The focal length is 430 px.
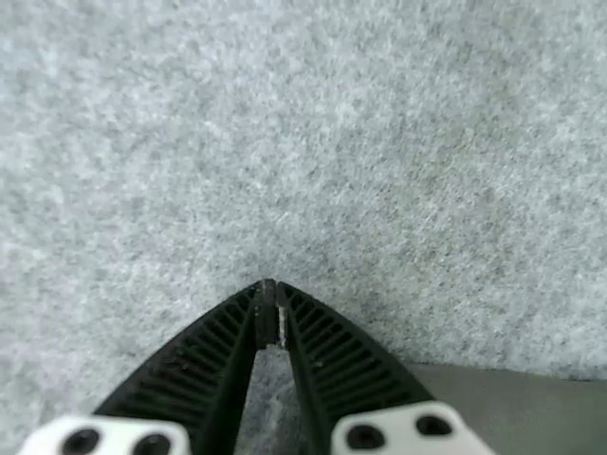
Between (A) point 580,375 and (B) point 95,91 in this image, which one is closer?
(B) point 95,91

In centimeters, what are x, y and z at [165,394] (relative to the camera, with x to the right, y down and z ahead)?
(-2.5, 3.4, 8.5)

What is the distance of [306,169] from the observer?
0.390 ft

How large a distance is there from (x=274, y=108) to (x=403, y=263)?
0.061 meters

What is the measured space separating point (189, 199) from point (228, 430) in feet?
0.186

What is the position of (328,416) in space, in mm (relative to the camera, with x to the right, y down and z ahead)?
(7, 36, 80)

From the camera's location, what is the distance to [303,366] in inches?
3.65

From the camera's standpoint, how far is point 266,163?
4.58 inches

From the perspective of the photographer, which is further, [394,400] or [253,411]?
[253,411]

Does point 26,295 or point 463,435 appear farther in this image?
point 26,295

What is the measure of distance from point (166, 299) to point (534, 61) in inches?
4.97

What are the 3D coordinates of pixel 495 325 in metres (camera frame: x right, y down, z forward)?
(0.069, 0.035, 0.146)

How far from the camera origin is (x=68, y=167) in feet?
0.352

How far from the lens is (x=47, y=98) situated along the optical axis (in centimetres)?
10.3

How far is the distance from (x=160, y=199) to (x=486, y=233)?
0.099 meters

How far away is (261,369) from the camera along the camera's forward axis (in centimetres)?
13.0

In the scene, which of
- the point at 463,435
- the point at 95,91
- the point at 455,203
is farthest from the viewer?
the point at 455,203

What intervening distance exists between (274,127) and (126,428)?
7.7 cm

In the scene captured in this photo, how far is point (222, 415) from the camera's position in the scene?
0.087 meters

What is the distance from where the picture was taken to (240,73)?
0.110 m

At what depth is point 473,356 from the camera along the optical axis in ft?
0.484

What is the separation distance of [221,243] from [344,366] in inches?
1.87

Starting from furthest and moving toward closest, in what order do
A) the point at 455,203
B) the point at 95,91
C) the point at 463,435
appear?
the point at 455,203
the point at 95,91
the point at 463,435
